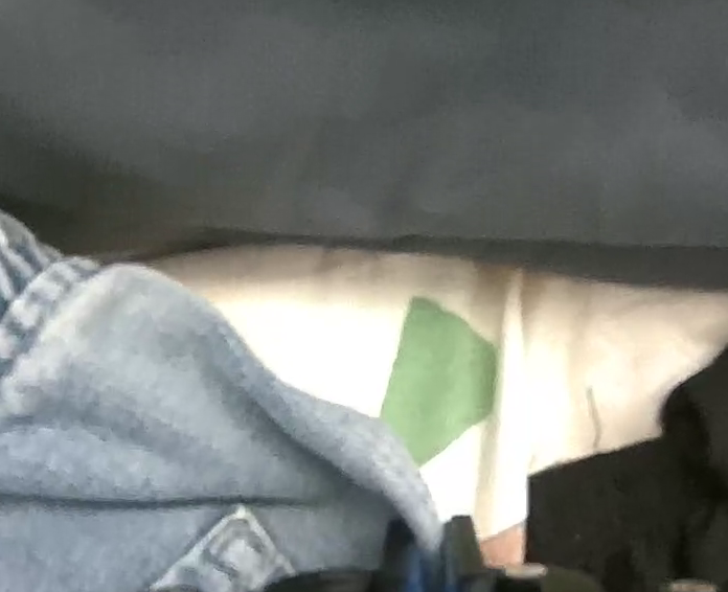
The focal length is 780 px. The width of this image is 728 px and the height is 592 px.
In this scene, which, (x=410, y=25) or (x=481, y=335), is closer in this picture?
(x=410, y=25)

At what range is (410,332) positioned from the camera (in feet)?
0.715

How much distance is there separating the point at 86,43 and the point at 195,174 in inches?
1.45

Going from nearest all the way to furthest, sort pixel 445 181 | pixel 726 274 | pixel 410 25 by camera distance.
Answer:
pixel 410 25 → pixel 445 181 → pixel 726 274

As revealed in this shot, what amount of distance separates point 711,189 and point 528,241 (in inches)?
1.87

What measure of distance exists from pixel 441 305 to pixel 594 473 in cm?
6.9

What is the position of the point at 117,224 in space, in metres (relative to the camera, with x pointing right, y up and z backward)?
(-0.054, 0.016, -0.163)

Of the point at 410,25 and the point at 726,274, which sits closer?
the point at 410,25

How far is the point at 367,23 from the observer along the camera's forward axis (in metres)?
0.117

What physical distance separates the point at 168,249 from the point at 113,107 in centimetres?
7.0

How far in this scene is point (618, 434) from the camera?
22.7 centimetres

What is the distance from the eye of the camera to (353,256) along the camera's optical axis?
220 mm

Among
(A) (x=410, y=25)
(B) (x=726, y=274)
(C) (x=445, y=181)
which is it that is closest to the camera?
(A) (x=410, y=25)

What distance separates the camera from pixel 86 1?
10.7 cm

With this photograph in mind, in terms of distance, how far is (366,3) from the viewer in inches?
4.47

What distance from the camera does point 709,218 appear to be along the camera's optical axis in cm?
16.0

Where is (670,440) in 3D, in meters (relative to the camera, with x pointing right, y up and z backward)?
(0.093, -0.044, -0.219)

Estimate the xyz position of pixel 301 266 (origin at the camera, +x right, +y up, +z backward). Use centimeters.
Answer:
(-1.7, 0.8, -21.3)

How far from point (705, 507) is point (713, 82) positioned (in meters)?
0.143

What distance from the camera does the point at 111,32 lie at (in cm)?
11.3

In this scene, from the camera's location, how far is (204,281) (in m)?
0.201

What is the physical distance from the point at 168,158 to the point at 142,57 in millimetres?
24
